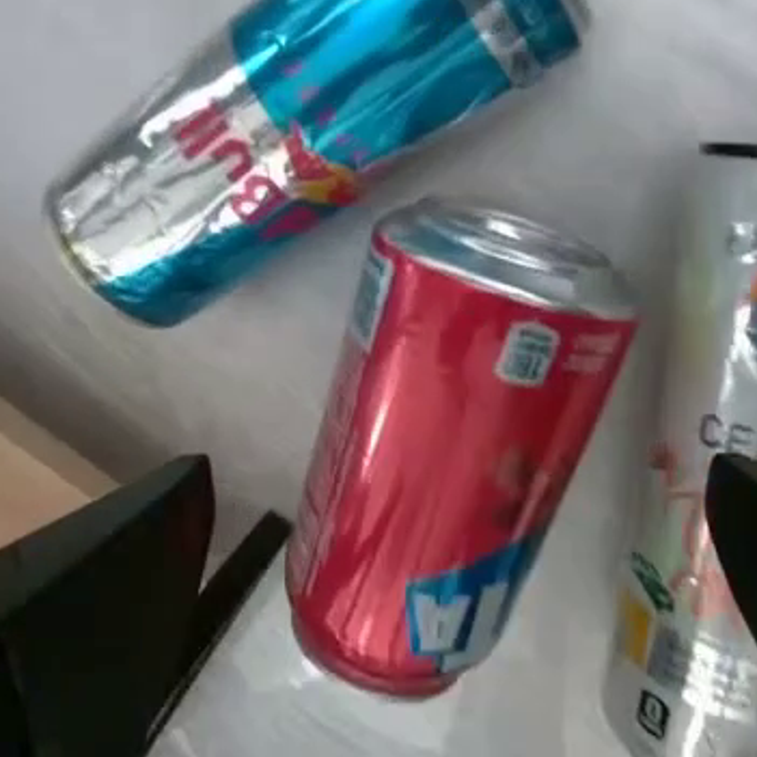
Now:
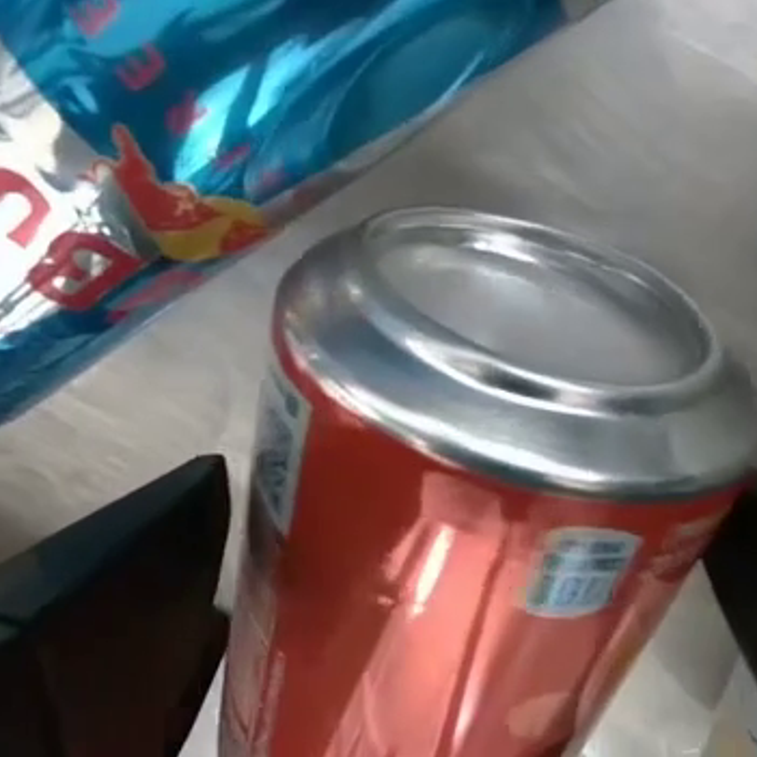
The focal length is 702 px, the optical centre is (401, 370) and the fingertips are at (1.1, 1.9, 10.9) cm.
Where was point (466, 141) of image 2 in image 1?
[483, 164]
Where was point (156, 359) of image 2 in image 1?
[267, 314]
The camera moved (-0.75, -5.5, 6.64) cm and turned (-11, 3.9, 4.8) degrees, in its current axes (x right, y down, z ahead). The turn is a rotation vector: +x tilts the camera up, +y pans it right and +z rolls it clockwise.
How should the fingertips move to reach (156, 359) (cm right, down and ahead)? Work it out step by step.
In image 1: (267, 314)
Lens distortion: small
With the camera's turn undone = (267, 314) rotated by (11, -3.9, -4.8) degrees = (201, 187)
Shift in y = 187 − 359 = -172 px
Pixels from centre = 187 − 370 = -183 px
Depth = (focal length × move down − pixels from centre × move ahead) / shift = (702 × (-5.5) − (-183) × 6.64) / (-172) = (-3861 − (-1215.12)) / (-172) = -2645.88 / (-172) = 15.4 cm
Right of the camera = (x − centre x) × depth / focal length = (156 − 401) × 15.4 / 702 = -5.4 cm
Down from the camera = (y − centre y) × depth / focal length = (359 − 370) × 15.4 / 702 = -0.2 cm
From the fingertips = (right, down, depth) − fingertips = (-5.4, -0.2, 15.4) − (1.1, 1.9, 10.9) = (-6.5, -2.1, 4.5) cm
Between the fingers? no
